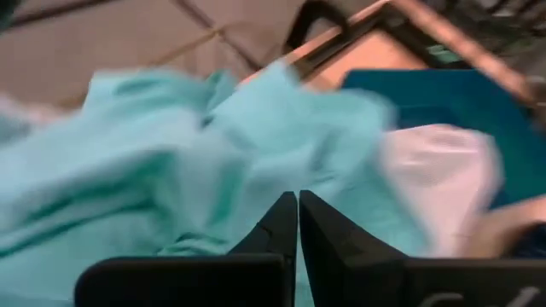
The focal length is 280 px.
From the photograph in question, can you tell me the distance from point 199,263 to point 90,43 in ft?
5.59

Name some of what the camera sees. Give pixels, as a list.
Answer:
- turquoise cloth (171, 146)

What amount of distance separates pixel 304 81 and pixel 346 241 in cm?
33.7

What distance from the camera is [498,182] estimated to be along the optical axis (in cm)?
37.4

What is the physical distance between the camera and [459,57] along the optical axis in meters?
0.52

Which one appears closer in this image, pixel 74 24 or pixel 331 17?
pixel 331 17

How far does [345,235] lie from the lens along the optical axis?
0.07m

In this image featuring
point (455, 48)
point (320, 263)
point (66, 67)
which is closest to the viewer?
point (320, 263)

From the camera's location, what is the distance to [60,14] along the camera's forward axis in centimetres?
140.7

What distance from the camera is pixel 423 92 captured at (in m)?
0.40

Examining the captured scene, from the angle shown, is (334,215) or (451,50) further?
(451,50)

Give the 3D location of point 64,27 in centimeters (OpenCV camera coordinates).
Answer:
(-105.5, -64.5, 136.9)

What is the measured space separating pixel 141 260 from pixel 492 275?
0.05m

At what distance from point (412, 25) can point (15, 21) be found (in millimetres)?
1732

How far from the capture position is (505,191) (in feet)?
1.19

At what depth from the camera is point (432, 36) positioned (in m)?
0.53

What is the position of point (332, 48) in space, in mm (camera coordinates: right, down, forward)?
(88, -166, 422)

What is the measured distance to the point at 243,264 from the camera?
3.5cm
